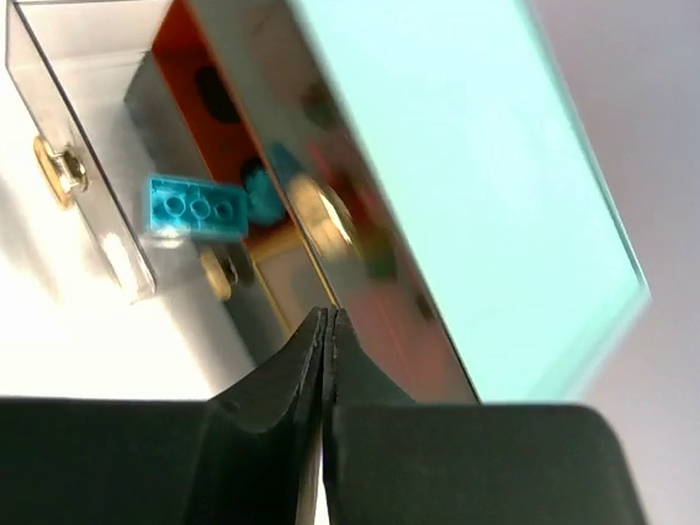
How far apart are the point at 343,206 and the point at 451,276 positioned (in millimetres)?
68

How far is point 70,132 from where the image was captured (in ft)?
0.809

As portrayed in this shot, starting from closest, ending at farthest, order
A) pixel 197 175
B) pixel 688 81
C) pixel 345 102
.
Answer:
1. pixel 345 102
2. pixel 197 175
3. pixel 688 81

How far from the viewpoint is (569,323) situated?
31.1cm

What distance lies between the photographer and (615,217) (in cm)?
38.5

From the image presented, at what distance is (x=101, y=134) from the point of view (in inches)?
15.25

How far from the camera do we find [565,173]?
0.351 metres

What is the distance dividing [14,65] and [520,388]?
13.11 inches

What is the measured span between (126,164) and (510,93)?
0.303 meters

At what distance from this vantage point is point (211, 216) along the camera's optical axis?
315 millimetres

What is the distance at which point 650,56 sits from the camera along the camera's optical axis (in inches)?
17.12

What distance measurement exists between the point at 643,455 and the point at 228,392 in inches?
23.05

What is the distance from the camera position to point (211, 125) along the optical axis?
35.1 cm

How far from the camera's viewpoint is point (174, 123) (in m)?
0.355

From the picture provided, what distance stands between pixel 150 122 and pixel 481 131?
254 mm

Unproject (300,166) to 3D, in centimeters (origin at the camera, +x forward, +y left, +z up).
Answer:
(27.0, 2.8, 5.3)

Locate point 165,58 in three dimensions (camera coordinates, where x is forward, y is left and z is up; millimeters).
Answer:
(340, 130, 144)

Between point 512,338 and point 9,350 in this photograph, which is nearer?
point 512,338

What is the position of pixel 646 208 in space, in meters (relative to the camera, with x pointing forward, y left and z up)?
(0.466, -0.288, 0.052)

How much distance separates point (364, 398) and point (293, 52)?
0.207 m

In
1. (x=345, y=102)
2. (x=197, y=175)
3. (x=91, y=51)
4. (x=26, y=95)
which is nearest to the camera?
(x=345, y=102)

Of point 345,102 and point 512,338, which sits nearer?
point 345,102

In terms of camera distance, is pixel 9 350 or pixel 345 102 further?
pixel 9 350
